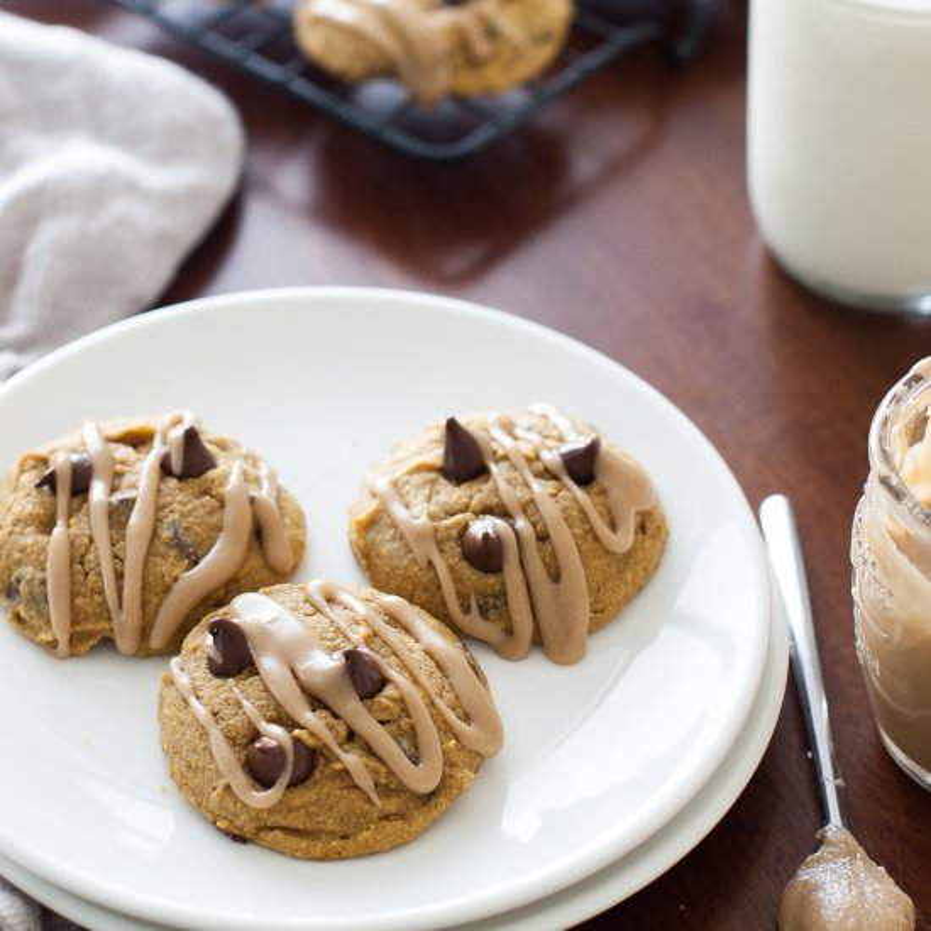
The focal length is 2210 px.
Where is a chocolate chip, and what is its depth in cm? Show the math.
Pixel: (276, 760)
Endpoints: (249, 759), (315, 764)
Apparent size = sqrt((315 - 249)**2 + (764 - 759)**2) = 66 px
Real size ~ 1.1 cm
Distance = focal length * real size / apparent size = 2210 * 1.1 / 66 = 36.8 cm
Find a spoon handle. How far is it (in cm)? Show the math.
Pixel: (804, 647)
Endpoints: (774, 495), (838, 826)
Apparent size = sqrt((838 - 774)**2 + (826 - 495)**2) = 337 px
Real size ~ 6.6 cm
Distance = focal length * real size / apparent size = 2210 * 6.6 / 337 = 43.3 cm
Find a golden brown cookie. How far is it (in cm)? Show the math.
Pixel: (325, 720)
Endpoints: (159, 713), (498, 727)
Apparent size = sqrt((498 - 159)**2 + (727 - 713)**2) = 339 px
Real size ~ 5.9 cm
Distance = focal length * real size / apparent size = 2210 * 5.9 / 339 = 38.5 cm
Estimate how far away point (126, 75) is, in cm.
55.6
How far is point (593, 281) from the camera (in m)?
0.541
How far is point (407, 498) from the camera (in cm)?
42.6
